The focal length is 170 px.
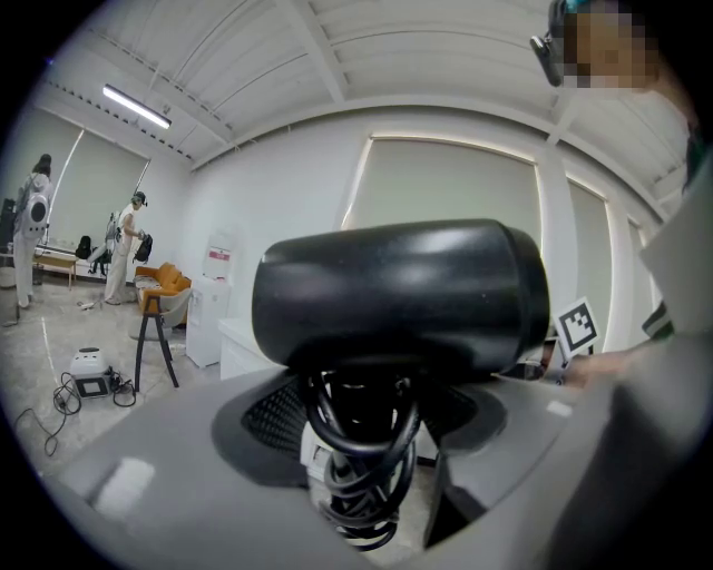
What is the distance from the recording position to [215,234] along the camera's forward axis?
126.0 cm

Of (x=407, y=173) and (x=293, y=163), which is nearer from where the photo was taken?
(x=407, y=173)

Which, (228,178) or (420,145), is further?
(228,178)

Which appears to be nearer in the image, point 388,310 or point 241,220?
point 388,310

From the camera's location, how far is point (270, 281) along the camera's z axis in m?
0.078

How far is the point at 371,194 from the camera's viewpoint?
1.277 meters

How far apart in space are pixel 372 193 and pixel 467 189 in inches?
29.80

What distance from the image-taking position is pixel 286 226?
4.295 feet

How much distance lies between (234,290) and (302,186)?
1.159m

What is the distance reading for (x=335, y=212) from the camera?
47.18 inches

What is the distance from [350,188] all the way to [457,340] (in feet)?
4.707

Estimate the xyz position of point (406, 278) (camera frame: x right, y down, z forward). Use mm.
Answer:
(18, -2, 64)

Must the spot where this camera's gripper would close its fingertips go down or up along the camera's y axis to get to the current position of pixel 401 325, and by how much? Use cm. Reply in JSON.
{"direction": "up", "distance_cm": 3.7}

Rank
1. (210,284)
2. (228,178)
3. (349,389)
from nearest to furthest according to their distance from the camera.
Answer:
(349,389) < (210,284) < (228,178)

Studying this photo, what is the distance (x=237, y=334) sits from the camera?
656 millimetres

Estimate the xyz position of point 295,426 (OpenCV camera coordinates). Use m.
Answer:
(-0.037, 0.085, 0.078)

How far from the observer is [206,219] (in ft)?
5.835

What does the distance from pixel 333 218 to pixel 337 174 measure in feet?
1.411

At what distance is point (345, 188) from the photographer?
3.976 ft

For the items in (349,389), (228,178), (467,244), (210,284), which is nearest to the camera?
(467,244)

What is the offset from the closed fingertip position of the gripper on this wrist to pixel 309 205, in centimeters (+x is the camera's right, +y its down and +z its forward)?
(-41.6, -69.1, 116.6)

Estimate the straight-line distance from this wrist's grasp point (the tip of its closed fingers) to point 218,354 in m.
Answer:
1.992

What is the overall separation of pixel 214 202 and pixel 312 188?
5.726 feet

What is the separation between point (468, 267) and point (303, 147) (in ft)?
6.734

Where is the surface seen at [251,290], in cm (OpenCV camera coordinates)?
(-95.0, 6.2, 133.4)

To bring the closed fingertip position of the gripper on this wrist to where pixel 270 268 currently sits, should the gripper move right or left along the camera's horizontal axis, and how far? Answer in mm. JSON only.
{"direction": "left", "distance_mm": 54}

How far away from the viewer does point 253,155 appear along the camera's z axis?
1689 millimetres
